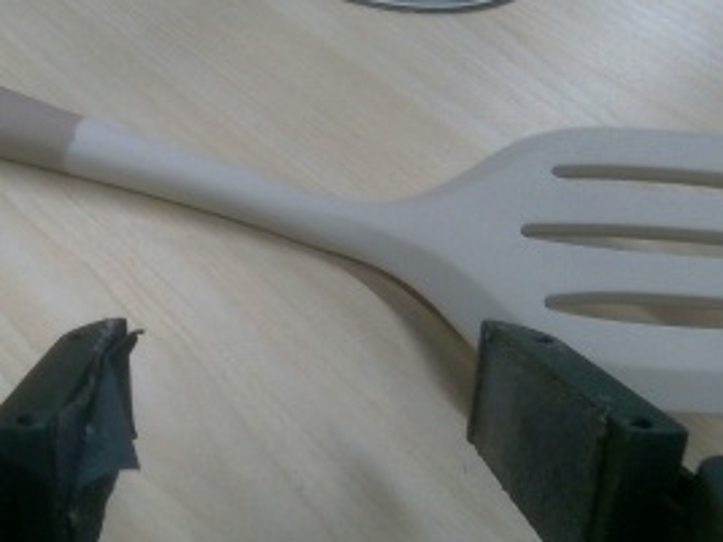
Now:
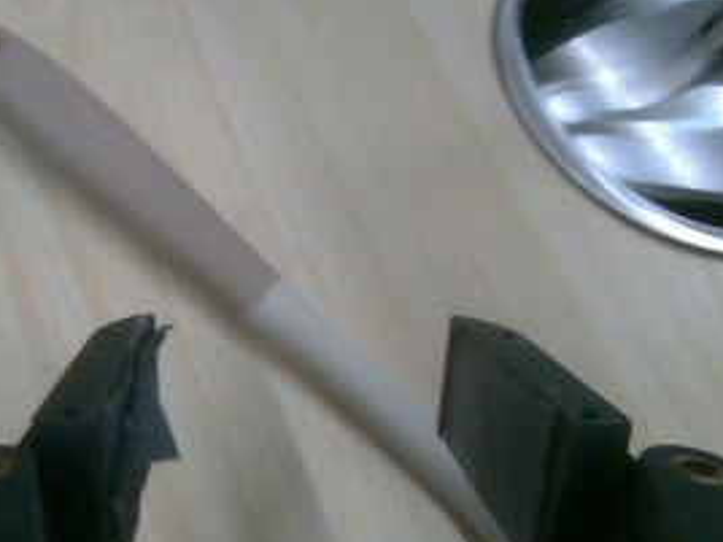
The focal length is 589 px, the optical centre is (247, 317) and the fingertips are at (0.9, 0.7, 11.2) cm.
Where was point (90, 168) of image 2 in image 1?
out of view
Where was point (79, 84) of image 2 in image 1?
out of view
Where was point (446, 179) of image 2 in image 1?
[219, 21]
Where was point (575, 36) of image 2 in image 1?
out of view
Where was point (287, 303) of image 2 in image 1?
[98, 133]
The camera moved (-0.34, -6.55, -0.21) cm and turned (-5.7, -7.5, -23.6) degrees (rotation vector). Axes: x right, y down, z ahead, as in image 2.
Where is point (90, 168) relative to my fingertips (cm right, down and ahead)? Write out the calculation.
In image 1: out of view, so can't triangulate
Depth by eye ≈ 15.6 cm
Right of the camera = (x − centre x) × depth ÷ focal length = (90 − 247) × 15.6 ÷ 589 = -4.2 cm
Down from the camera = (y − centre y) × depth ÷ focal length = (168 − 317) × 15.6 ÷ 589 = -3.9 cm
From the fingertips = (right, down, depth) − fingertips = (-4.2, -3.9, 15.6) − (0.9, 0.7, 11.2) = (-5.1, -4.6, 4.4) cm
Would the fingertips close on that exact spot? no
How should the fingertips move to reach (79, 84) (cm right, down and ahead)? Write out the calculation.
In image 1: out of view, so can't triangulate
Depth by eye ≈ 16.6 cm
Right of the camera = (x − centre x) × depth ÷ focal length = (79 − 247) × 16.6 ÷ 589 = -4.7 cm
Down from the camera = (y − centre y) × depth ÷ focal length = (84 − 317) × 16.6 ÷ 589 = -6.6 cm
From the fingertips = (right, down, depth) − fingertips = (-4.7, -6.6, 16.6) − (0.9, 0.7, 11.2) = (-5.6, -7.3, 5.4) cm
Would the fingertips close on that exact spot? no
